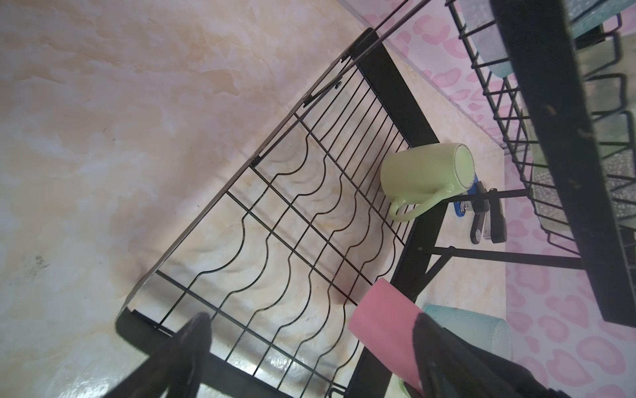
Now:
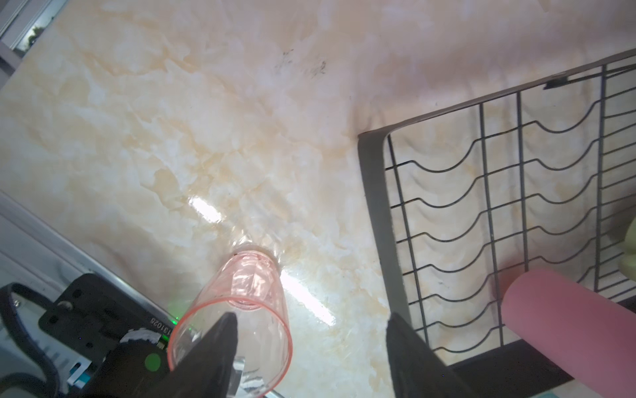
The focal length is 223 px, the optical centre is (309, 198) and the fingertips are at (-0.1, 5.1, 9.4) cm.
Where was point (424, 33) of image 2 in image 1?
[142, 164]
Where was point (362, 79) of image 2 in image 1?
[101, 239]
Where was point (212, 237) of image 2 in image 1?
out of view
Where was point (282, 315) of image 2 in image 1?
out of view
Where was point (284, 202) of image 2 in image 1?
out of view
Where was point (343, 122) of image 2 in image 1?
[109, 287]
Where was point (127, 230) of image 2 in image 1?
out of view
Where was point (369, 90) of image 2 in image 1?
[119, 241]
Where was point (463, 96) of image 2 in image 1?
[217, 184]
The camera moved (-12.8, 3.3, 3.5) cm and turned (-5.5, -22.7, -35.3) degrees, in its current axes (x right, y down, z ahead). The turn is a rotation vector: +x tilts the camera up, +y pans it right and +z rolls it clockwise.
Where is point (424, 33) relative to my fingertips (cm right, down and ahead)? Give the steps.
Match in image 1: (142, 164)
Lens distortion: small
Corrected for the turn = (142, 164) rotated by (5.5, 22.7, 35.3) degrees = (292, 94)
Shift in x = 292 − 424 = -132 px
Pixels from centre = 292 − 309 = -17 px
Depth = (focal length × move right − pixels from centre × move ahead) ÷ shift = (223 × (-12.8) − (-17) × 3.5) ÷ (-132) = (-2854.4 − (-59.5)) ÷ (-132) = -2794.9 ÷ (-132) = 21.2 cm
Right of the camera ≈ 11.1 cm
Down from the camera ≈ -14.8 cm
Offset = (right, down, depth) − fingertips = (11.1, -14.8, 21.2) − (-0.1, 5.1, 9.4) = (11.2, -19.9, 11.8) cm
Between the fingers? no
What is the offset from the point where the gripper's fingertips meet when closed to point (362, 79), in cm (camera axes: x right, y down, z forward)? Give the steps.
Match in image 1: (101, 239)
Lens distortion: small
Corrected for the turn = (101, 239) rotated by (5.5, 22.7, 35.3) degrees = (238, 134)
Shift in x = 238 − 362 = -124 px
Pixels from centre = 238 − 309 = -71 px
Depth = (focal length × move right − pixels from centre × move ahead) ÷ shift = (223 × (-12.8) − (-71) × 3.5) ÷ (-124) = (-2854.4 − (-248.5)) ÷ (-124) = -2605.9 ÷ (-124) = 21.0 cm
Right of the camera ≈ 5.0 cm
Down from the camera ≈ -10.6 cm
Offset = (right, down, depth) − fingertips = (5.0, -10.6, 21.0) − (-0.1, 5.1, 9.4) = (5.1, -15.7, 11.6) cm
Between the fingers? no
